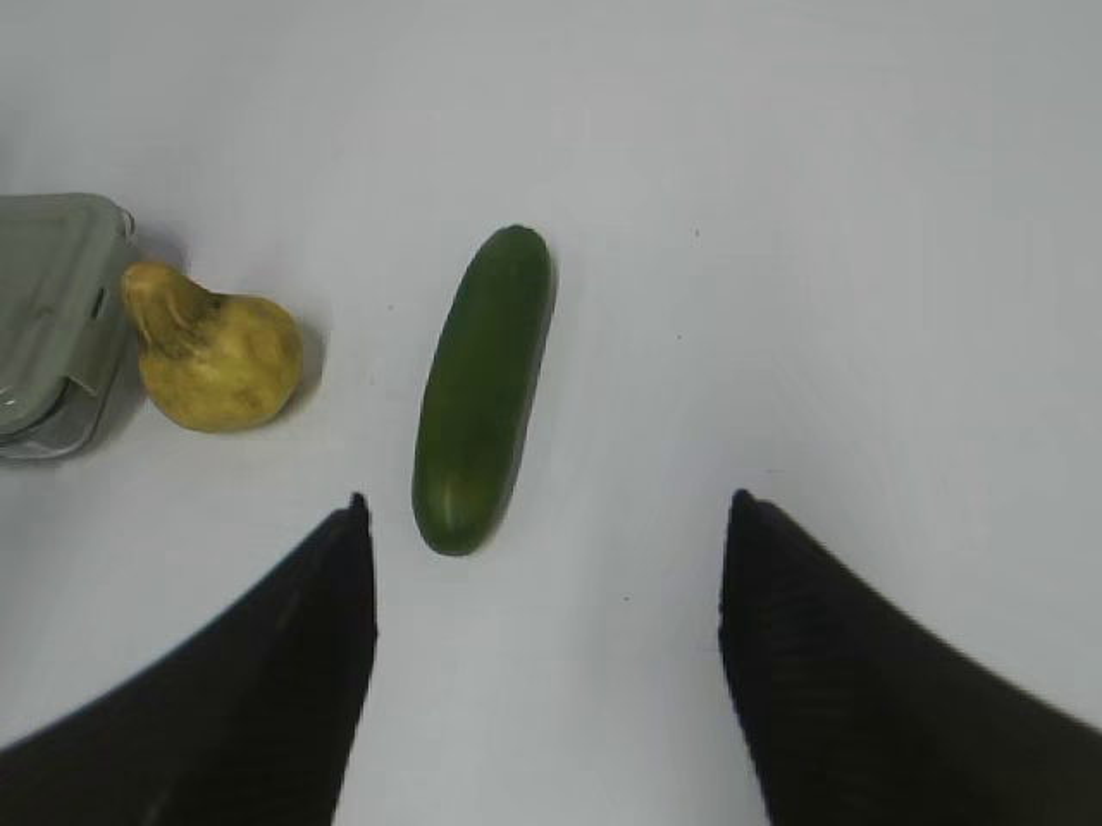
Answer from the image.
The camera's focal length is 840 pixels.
On which side should I place a label so it sits over the pear, right or left?
left
From the camera's view, would pushing the cucumber on its left side make it slide toward the pear?
no
